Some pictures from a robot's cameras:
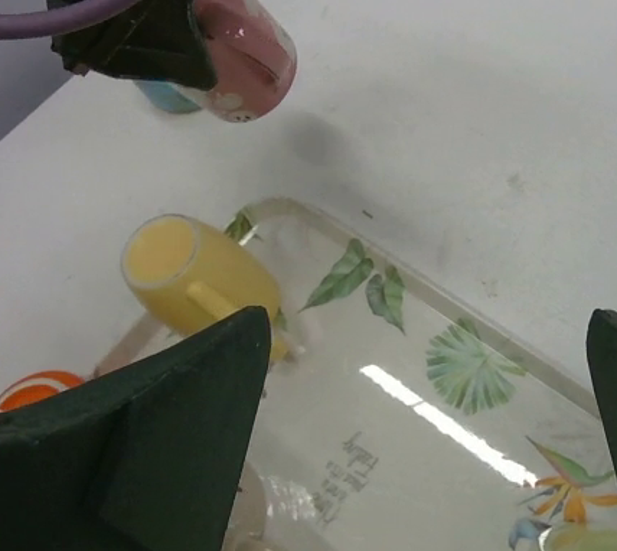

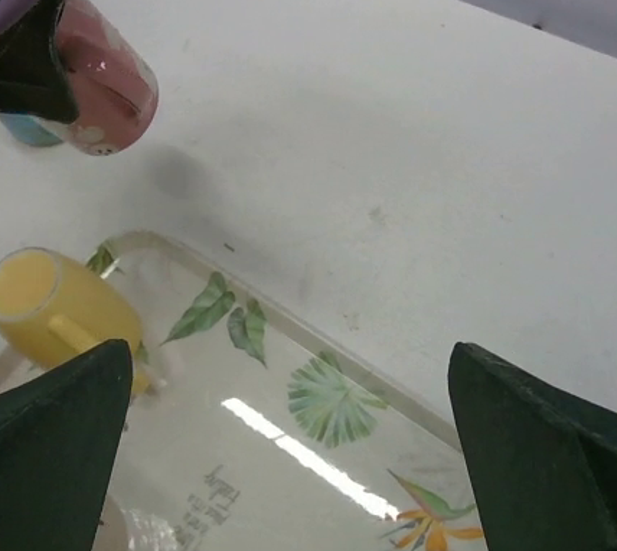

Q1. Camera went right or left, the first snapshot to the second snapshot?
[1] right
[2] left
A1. 1

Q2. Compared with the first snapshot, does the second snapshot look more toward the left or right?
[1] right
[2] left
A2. 1

